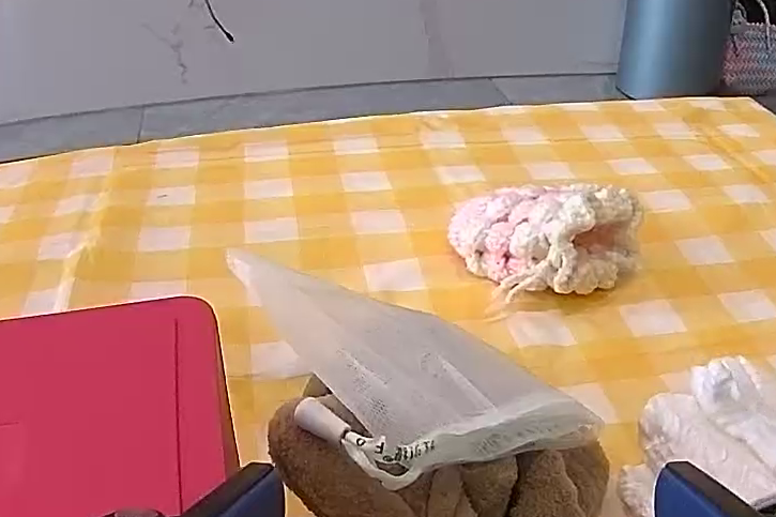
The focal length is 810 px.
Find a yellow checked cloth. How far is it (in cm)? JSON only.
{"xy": [759, 265], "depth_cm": 46.0}
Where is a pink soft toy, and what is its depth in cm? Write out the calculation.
Position in the image: (520, 237)
Edge pixels: (454, 248), (635, 232)
Span in the image = √((635 - 454)² + (248 - 232)²) = 182 px
True span ≈ 9.8 cm
Distance = focal length × true span / span in the image = 810 × 9.8 / 182 = 43.6 cm
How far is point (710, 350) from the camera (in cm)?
39.2
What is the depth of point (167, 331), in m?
0.20
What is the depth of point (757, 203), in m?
0.52
